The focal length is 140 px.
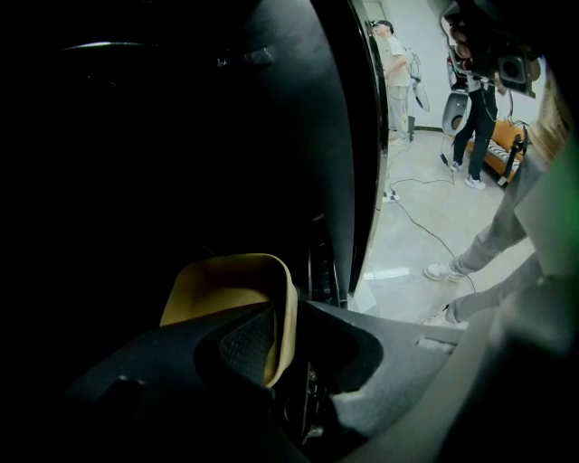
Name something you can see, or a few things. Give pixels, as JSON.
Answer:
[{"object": "container", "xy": [226, 290]}]

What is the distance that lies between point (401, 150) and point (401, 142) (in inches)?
12.07

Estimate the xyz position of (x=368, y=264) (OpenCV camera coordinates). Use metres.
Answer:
(0.474, 0.193, 0.727)

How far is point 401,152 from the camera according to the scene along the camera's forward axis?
4.226 feet

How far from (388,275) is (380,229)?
329 millimetres

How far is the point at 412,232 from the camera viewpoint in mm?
717

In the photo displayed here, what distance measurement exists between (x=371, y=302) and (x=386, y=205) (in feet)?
2.415

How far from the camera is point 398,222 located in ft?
2.632

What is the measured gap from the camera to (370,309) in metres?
0.581

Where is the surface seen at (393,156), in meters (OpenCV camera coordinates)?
(1.260, -0.902, 1.283)

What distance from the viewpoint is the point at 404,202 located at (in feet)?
2.874

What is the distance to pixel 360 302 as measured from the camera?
2.030ft

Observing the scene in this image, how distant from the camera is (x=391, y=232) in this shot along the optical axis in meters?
0.785

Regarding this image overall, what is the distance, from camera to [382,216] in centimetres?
88.2
